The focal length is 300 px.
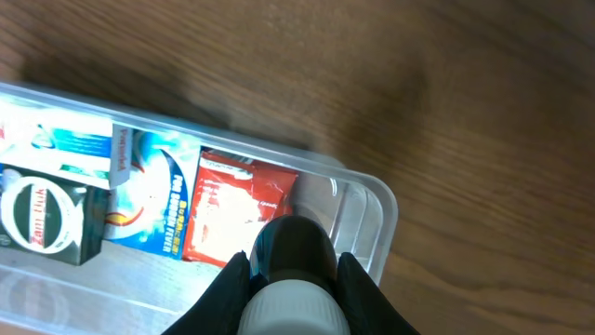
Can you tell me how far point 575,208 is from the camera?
23.9 centimetres

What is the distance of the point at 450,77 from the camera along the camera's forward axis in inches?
8.94

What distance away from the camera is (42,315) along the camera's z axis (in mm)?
287

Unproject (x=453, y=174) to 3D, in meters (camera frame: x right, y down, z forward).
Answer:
(0.127, 0.007, 0.240)

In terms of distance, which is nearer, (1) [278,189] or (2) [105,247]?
(1) [278,189]

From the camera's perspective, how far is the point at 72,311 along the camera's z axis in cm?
28.3

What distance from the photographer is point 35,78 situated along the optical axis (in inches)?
9.73

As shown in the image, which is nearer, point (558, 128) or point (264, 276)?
point (264, 276)

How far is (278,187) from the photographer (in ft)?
0.68

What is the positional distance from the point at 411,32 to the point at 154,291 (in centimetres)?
30.8

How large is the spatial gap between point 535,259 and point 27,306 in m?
0.46

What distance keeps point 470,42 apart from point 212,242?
240 mm

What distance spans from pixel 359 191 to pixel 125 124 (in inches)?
6.87

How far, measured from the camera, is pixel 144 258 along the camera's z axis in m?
0.27

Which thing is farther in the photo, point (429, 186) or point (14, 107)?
point (429, 186)

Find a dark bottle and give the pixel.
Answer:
(295, 253)

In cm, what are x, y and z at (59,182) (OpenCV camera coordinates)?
(-15.4, 1.1, 19.6)

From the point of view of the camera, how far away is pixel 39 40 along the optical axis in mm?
241
